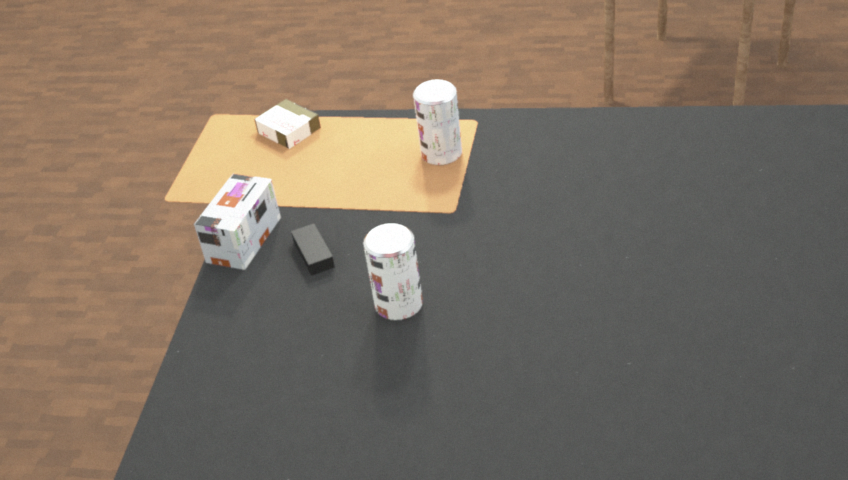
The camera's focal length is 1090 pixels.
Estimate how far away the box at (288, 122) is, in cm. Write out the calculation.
Actual size: about 8.2 cm
Opposite edges: (267, 136), (308, 110)
Size in the image = sqrt((308 - 267)^2 + (136 - 110)^2) = 49 px
Depth = focal length * actual size / size in the image = 1090 * 8.2 / 49 = 182.4 cm
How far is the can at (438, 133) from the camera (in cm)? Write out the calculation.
Actual size: about 13.1 cm
Opposite edges: (433, 80), (442, 164)
Size in the image = sqrt((442 - 433)^2 + (164 - 80)^2) = 84 px
Depth = focal length * actual size / size in the image = 1090 * 13.1 / 84 = 170.0 cm
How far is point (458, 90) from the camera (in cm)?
329.1
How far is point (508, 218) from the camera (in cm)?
161.1
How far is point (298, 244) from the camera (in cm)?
158.0
